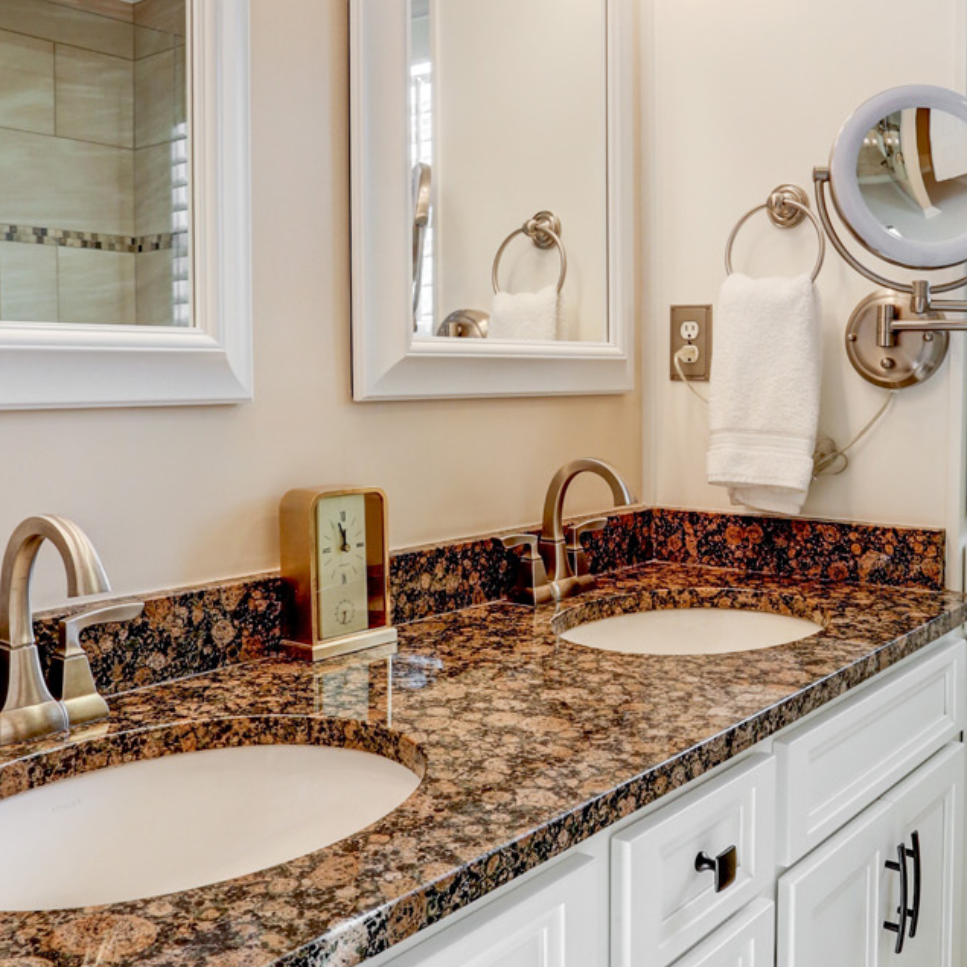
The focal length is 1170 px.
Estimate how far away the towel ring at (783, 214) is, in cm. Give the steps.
Endpoints: (725, 247), (825, 246)
Real size ~ 16.0 cm
Size in the image = sqrt((825 - 725)**2 + (247 - 246)**2) = 100 px
Distance = focal length * real size / size in the image = 1170 * 16.0 / 100 = 187.2 cm
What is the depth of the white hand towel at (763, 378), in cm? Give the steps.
Endpoints: (769, 276), (760, 508)
Real size ~ 35.9 cm
Size in the image = sqrt((769 - 760)**2 + (508 - 276)**2) = 232 px
Distance = focal length * real size / size in the image = 1170 * 35.9 / 232 = 181.0 cm
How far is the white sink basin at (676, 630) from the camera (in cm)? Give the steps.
Endpoints: (563, 632), (820, 630)
Real size ~ 36.9 cm
Size in the image = sqrt((820 - 563)**2 + (632 - 630)**2) = 257 px
Distance = focal length * real size / size in the image = 1170 * 36.9 / 257 = 168.0 cm
